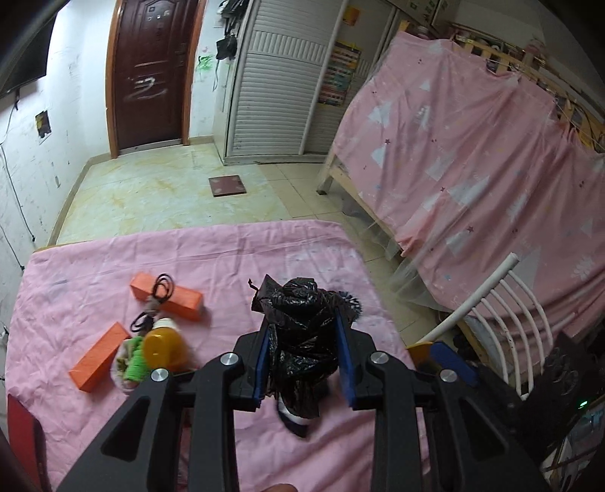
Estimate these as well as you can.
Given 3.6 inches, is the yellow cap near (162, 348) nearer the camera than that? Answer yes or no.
No

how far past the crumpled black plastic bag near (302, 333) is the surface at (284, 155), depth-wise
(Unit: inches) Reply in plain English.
That's about 79 inches.

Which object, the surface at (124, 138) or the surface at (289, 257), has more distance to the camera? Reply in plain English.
Farther: the surface at (124, 138)

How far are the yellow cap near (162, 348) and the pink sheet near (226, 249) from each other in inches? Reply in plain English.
It's about 7 inches.

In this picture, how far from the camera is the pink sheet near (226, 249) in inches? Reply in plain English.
It's roughly 12 inches from the lens.

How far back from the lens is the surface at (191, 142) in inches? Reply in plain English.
About 81 inches from the camera.

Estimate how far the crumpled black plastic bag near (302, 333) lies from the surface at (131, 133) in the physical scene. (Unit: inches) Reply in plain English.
~107 inches

